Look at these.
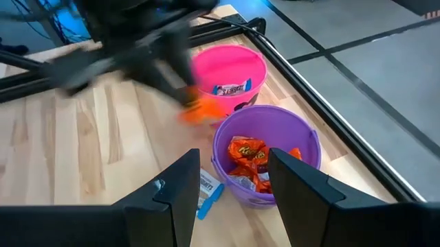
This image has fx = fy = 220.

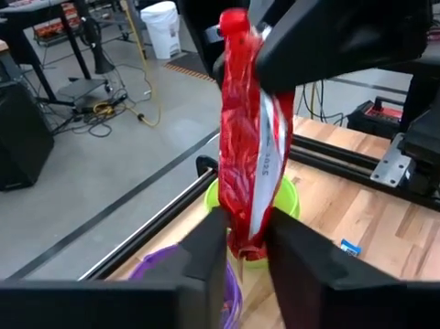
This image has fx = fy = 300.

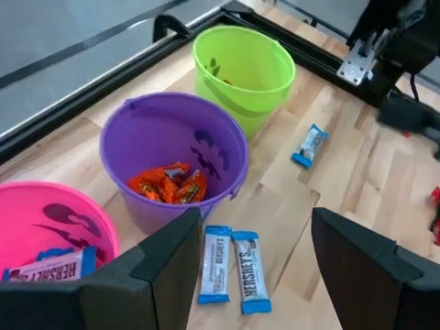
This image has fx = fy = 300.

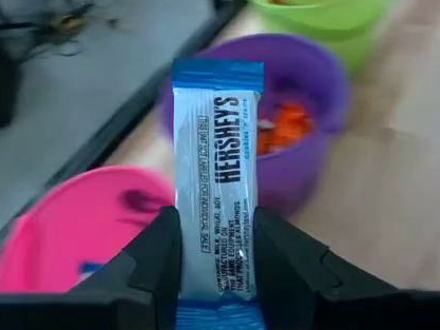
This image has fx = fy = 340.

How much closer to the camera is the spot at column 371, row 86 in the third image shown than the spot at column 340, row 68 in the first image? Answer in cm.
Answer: 123.2 centimetres
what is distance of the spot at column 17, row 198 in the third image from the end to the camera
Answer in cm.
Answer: about 209.5 centimetres
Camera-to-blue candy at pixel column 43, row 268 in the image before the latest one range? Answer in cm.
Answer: about 28.5 centimetres
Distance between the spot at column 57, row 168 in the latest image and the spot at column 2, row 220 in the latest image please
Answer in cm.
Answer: about 36.4 centimetres
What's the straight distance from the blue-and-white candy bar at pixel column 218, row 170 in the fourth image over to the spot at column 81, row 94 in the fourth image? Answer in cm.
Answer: about 220.9 centimetres
